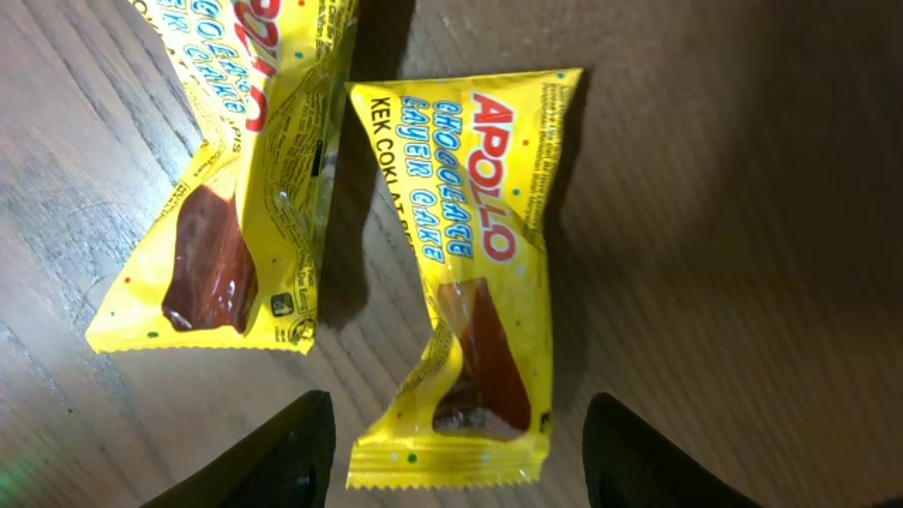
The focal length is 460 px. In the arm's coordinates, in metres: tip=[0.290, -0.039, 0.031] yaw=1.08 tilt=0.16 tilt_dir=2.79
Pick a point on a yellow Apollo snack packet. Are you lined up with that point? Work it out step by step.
Yellow Apollo snack packet: pixel (466, 133)
Where the gripper would land: (452, 386)
Gap right in the picture ≈ 0.002 m
Gap up in the picture ≈ 0.057 m
Picture right, in the arm's axes = (cos(yaw), sin(yaw)) = (cos(1.08), sin(1.08)) = (0.471, 0.882)
Picture up, in the arm's axes = (-sin(yaw), cos(yaw)) = (-0.882, 0.471)
Move = gap right × picture right + gap up × picture up = 0.002 × (0.471, 0.882) + 0.057 × (-0.882, 0.471) = (-0.049, 0.029) m
Goal = tip + move = (0.290, -0.039) + (-0.049, 0.029) = (0.241, -0.010) m
Distance to move = √((-0.049)² + 0.029²) = 0.057 m
Lined up (within 0.02 m)? 0.057 ≥ 0.02, so no
